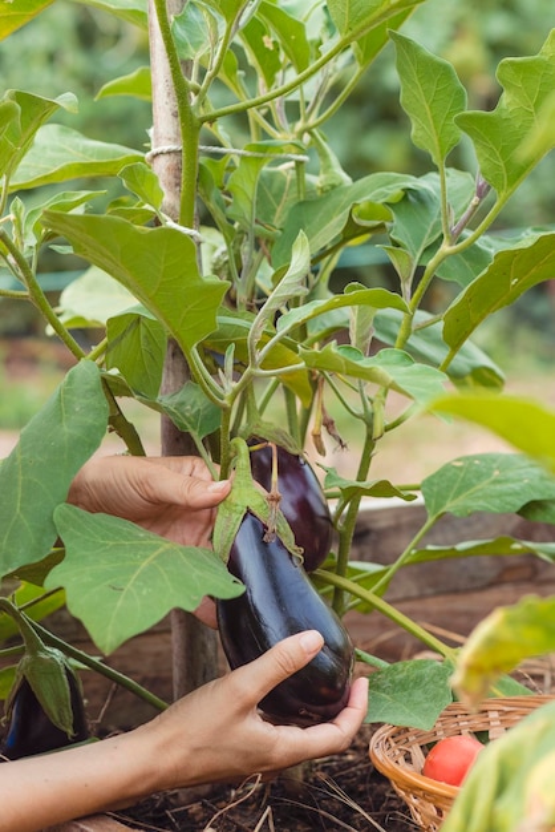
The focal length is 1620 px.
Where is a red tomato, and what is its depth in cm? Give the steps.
Pixel: (452, 759)
Edges: (425, 776), (478, 740)
Size in pixels = √((478 - 425)² + (776 - 740)²) = 64 px
Actual size ≈ 5.3 cm
Depth = focal length × actual size / size in pixels = 1620 × 5.3 / 64 = 134.2 cm
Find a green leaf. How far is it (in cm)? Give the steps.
Pixel: (130, 576)
Edges: (56, 566), (238, 594)
Size in pixels = √((238 - 56)² + (594 - 566)²) = 184 px
Actual size ≈ 13.4 cm
Depth = focal length × actual size / size in pixels = 1620 × 13.4 / 184 = 118.0 cm
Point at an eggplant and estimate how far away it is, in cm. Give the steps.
Pixel: (278, 621)
Edges: (243, 517), (325, 719)
Size in pixels = √((325 - 243)² + (719 - 517)²) = 218 px
Actual size ≈ 17.6 cm
Depth = focal length × actual size / size in pixels = 1620 × 17.6 / 218 = 130.8 cm
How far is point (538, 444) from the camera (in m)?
0.876
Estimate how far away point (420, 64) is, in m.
1.371
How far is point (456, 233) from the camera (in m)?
1.422
